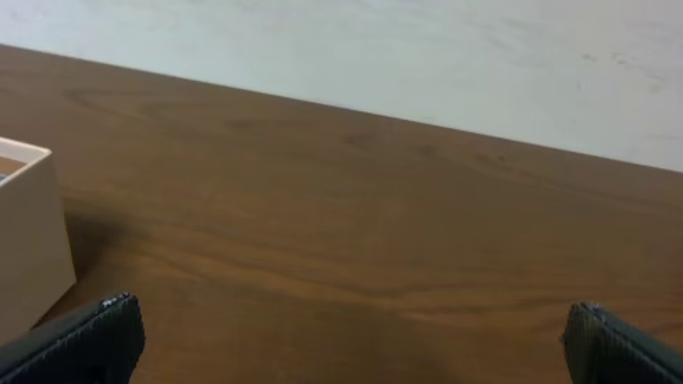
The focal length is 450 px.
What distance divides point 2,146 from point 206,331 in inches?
6.17

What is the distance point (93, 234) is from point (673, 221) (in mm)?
583

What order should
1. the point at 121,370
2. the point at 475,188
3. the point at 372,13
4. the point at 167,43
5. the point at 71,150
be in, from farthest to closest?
the point at 167,43 → the point at 372,13 → the point at 475,188 → the point at 71,150 → the point at 121,370

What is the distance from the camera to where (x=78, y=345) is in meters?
0.079

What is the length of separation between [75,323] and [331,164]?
1.323 ft

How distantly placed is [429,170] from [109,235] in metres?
0.323

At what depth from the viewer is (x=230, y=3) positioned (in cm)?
53.9

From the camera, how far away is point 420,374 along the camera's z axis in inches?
11.36

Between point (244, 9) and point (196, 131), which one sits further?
point (244, 9)

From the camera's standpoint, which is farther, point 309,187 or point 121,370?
point 309,187

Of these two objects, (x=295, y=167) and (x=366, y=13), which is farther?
(x=366, y=13)

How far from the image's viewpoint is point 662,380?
6.8 cm

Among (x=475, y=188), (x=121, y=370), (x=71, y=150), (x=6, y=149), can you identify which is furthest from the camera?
(x=475, y=188)

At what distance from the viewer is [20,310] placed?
0.829 ft

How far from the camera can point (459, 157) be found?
0.544 m

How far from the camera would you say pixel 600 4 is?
1.666 feet

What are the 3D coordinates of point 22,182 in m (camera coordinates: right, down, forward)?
(-0.159, -0.005, 0.227)

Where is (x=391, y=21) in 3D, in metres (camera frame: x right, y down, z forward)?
(0.061, -0.207, 0.537)

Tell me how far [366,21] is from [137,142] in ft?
0.972

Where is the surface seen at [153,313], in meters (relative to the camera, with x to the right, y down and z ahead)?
(-0.120, 0.078, 0.294)

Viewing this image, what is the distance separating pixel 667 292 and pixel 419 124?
13.00 inches

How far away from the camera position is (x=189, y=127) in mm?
497

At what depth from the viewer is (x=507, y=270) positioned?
15.17 inches
